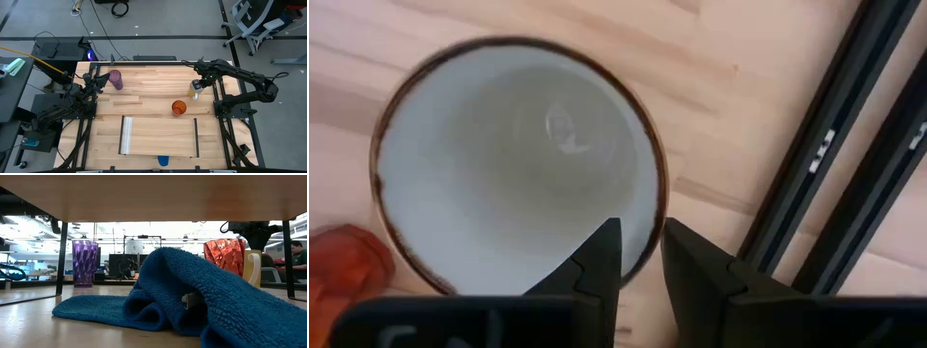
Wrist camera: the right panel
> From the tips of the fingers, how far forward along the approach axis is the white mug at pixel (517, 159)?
103 mm along the approach axis.
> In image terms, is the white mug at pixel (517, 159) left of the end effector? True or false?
true
